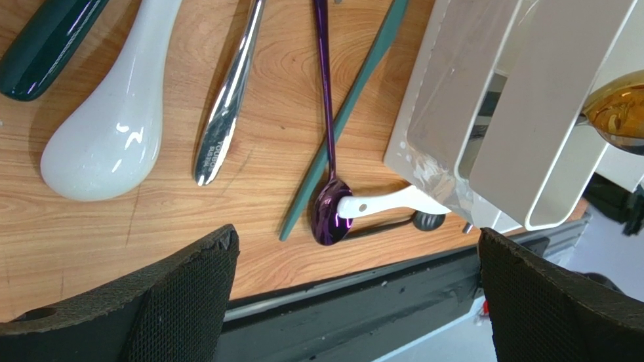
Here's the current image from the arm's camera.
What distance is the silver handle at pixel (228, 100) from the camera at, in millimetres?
about 220 millimetres
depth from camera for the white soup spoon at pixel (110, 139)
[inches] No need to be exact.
about 7 inches
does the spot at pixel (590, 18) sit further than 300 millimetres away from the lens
no
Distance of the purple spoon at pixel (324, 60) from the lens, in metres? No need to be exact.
about 0.24 metres
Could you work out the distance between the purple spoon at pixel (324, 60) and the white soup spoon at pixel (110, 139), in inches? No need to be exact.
about 5 inches
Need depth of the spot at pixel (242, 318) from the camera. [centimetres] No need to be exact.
about 32 centimetres
